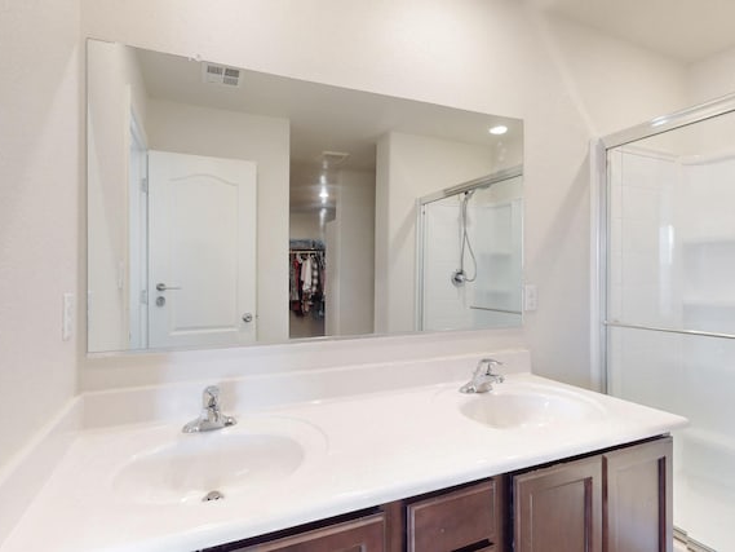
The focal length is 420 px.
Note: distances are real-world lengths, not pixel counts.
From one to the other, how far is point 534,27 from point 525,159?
1.93 feet

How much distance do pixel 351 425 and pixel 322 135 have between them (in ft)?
3.21

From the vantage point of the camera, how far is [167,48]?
49.4 inches

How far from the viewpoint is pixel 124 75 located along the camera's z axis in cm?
122

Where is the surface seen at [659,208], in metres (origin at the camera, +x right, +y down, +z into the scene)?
(1.39, -0.32, 1.98)

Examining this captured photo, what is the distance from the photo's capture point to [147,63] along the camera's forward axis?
49.3 inches

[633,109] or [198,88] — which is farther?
[633,109]

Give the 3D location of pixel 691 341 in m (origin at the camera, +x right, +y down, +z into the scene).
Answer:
(1.56, 0.32, 2.01)

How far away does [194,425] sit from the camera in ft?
3.73

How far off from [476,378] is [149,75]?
1443 millimetres

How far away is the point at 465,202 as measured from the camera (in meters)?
1.73

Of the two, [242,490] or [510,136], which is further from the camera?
[510,136]

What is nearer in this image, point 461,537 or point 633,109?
point 461,537

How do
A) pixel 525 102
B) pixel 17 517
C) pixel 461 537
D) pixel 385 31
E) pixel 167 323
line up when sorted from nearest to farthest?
pixel 17 517 < pixel 461 537 < pixel 167 323 < pixel 385 31 < pixel 525 102

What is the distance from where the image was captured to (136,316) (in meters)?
1.24

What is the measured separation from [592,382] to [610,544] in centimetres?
97

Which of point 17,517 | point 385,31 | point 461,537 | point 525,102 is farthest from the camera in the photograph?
point 525,102

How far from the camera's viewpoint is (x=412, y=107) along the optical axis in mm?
1609

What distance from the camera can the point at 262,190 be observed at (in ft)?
4.69

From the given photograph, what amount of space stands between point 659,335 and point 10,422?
236 centimetres

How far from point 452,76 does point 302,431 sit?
1418 mm

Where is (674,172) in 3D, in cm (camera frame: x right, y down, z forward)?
(146, -49, 198)

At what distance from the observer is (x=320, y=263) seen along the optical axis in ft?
4.91
